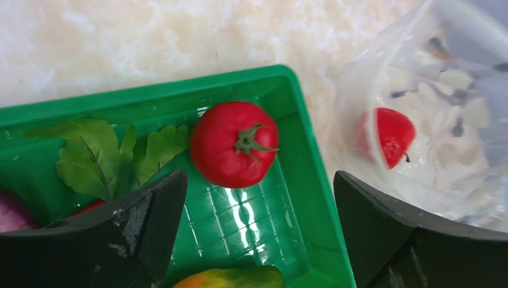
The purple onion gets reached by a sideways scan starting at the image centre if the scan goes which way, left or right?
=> left
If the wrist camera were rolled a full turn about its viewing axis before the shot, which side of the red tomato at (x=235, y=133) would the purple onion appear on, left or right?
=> left
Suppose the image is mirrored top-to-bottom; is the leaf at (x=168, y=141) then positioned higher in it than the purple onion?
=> no
